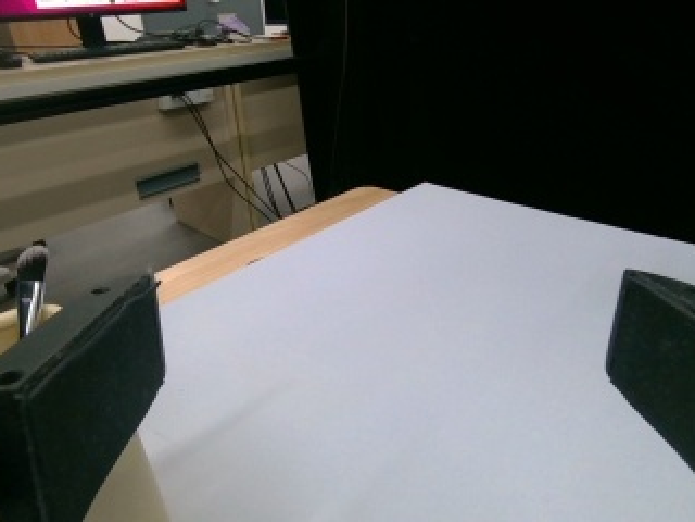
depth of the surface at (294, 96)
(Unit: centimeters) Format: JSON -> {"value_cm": 172.7}
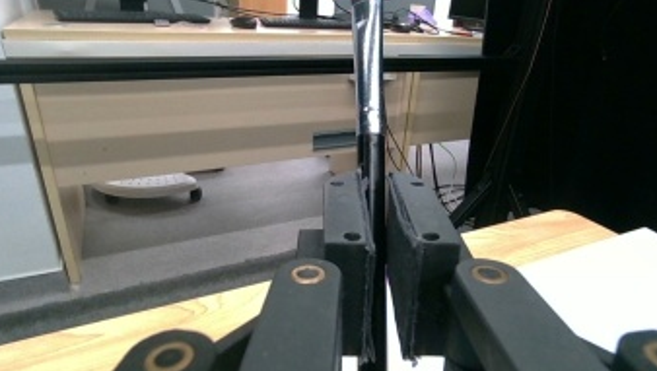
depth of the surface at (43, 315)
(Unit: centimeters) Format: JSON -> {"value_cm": 118.0}
